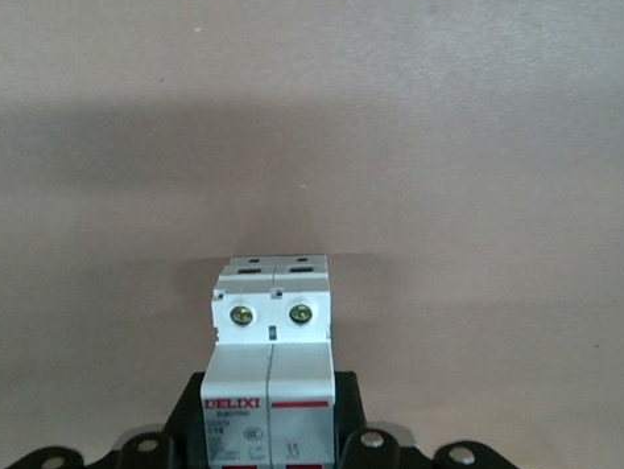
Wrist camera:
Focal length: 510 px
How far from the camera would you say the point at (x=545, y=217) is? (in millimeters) roughly 188 millimeters
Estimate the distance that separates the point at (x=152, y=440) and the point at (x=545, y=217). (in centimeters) roughly 15.1 centimeters
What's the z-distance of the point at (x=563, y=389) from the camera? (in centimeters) roughly 20.7 centimeters
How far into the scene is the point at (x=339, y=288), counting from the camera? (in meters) roughly 0.195 meters
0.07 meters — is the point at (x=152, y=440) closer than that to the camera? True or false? false
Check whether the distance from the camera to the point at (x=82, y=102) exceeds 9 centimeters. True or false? true
